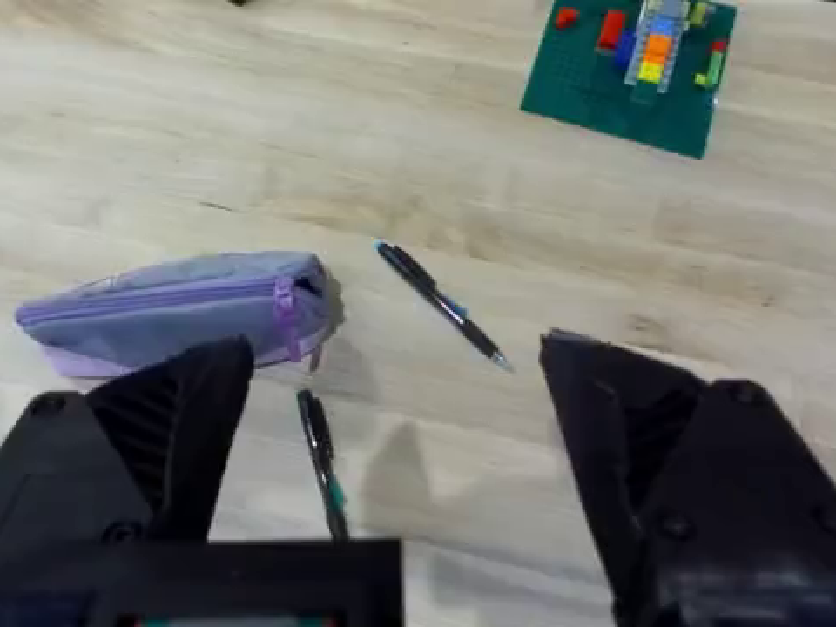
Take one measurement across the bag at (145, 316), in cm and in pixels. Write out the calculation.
Actual size ≈ 21.2 cm
Edge pixels: (18, 326), (333, 303)
Size in pixels = sqrt((333 - 18)^2 + (326 - 303)^2) = 316 px
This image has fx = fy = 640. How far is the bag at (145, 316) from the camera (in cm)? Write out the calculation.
Distance from the camera = focal length * actual size / size in pixels = 640 * 21.2 / 316 = 42.9 cm
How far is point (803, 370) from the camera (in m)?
0.49
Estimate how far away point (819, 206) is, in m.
0.53
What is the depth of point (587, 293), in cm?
51.2
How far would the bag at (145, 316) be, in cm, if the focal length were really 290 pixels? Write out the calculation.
Distance from the camera = focal length * actual size / size in pixels = 290 * 21.2 / 316 = 19.5 cm
